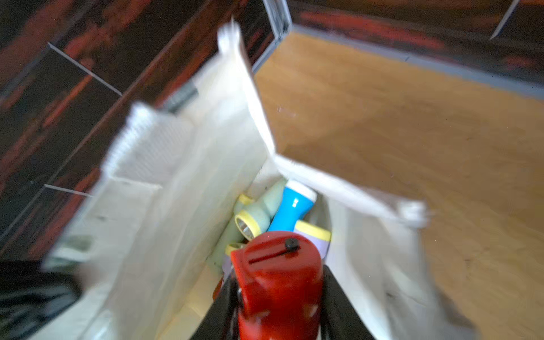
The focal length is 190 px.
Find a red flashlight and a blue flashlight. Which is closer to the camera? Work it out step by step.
Red flashlight: pixel (277, 273), depth: about 7.6 cm
Blue flashlight: pixel (291, 210), depth: about 25.6 cm
Compare the depths: 7.6 < 25.6
Answer: red flashlight
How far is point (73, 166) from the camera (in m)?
0.395
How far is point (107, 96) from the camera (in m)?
0.375
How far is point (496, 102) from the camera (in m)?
0.281
